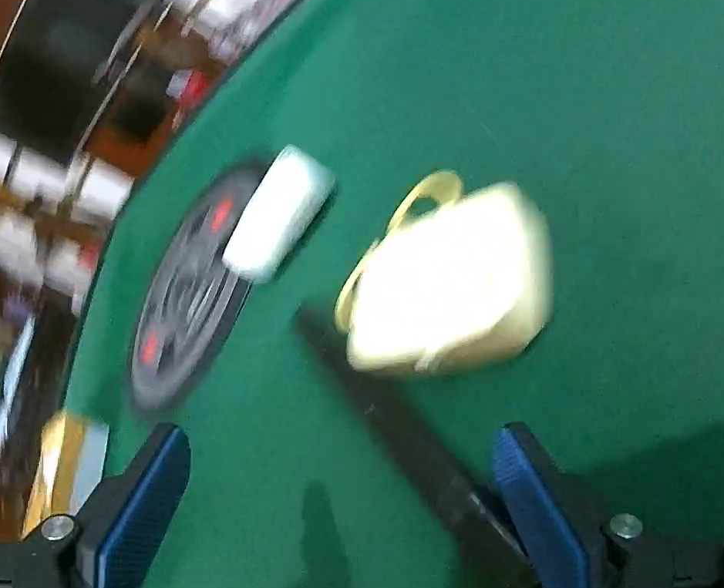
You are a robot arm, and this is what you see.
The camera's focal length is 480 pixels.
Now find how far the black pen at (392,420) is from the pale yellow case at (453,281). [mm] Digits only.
48

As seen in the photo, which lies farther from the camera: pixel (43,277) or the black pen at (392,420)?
pixel (43,277)

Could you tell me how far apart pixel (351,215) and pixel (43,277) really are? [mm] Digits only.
3516

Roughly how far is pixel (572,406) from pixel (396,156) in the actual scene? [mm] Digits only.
147

